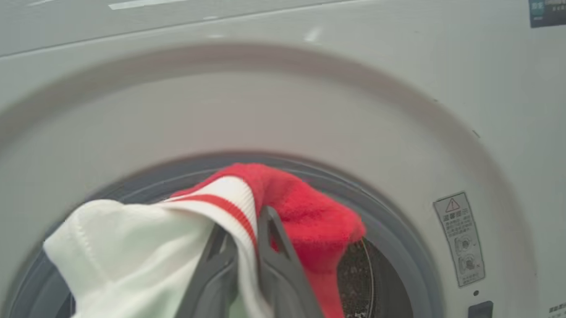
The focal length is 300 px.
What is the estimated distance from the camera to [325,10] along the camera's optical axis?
6.80 inches

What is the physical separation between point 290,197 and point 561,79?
213mm

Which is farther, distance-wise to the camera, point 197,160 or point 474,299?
point 474,299

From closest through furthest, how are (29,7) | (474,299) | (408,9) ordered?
(29,7) → (408,9) → (474,299)

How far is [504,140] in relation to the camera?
212 mm

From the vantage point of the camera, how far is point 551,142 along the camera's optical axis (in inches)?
8.74

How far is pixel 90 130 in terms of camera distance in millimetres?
151

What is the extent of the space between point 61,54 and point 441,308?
0.988 feet

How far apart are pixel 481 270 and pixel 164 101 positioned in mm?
258

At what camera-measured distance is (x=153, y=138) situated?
0.530 ft

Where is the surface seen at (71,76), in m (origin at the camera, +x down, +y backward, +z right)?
(-0.042, -0.142, -0.106)

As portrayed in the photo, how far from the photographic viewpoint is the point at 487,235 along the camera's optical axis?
0.777 feet

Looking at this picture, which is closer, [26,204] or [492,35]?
[26,204]

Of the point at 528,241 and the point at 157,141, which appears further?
the point at 528,241

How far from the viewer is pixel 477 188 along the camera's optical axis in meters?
0.23

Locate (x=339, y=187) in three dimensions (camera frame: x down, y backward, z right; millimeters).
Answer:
(18, -195, 35)

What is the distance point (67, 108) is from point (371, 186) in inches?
7.23

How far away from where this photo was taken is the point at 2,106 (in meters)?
0.14

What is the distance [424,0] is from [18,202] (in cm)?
25.5

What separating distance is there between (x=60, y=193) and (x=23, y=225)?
0.03m

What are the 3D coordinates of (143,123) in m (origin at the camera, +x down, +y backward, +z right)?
(-0.020, -0.159, -0.075)

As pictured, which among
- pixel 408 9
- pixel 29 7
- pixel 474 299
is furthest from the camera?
pixel 474 299

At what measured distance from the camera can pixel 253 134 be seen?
177 millimetres
